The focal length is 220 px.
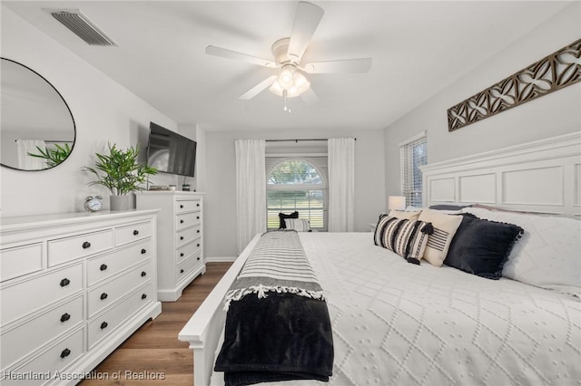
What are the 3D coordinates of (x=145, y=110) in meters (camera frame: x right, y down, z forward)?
(-1.90, -1.09, 2.93)

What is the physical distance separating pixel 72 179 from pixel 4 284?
1091 millimetres

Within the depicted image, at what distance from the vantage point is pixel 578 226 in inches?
45.2

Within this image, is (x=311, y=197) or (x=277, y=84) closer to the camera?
(x=277, y=84)

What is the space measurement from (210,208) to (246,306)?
3498 millimetres

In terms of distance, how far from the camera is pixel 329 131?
4191 millimetres

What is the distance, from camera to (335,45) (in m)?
1.79

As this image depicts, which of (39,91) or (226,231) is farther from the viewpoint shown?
(226,231)

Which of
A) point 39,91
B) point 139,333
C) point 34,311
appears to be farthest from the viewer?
point 139,333

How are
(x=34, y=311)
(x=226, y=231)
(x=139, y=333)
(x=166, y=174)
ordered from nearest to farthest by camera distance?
(x=34, y=311), (x=139, y=333), (x=166, y=174), (x=226, y=231)

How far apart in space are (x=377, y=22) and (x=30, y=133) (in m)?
2.55

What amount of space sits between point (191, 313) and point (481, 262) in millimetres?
2542

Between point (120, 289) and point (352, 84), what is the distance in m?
2.92

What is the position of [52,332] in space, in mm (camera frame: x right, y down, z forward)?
(-1373, 808, 1288)

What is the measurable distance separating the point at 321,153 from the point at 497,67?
8.63 feet

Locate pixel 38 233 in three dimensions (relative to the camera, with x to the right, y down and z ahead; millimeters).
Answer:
(-1383, 222, 1227)

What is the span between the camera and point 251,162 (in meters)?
4.11

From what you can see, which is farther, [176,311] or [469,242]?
[176,311]

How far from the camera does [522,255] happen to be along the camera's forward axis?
126 centimetres

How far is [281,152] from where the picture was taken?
4262 millimetres

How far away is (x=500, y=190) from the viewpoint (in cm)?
184

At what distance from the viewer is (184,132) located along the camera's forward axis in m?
3.80

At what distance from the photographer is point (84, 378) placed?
1.48 meters
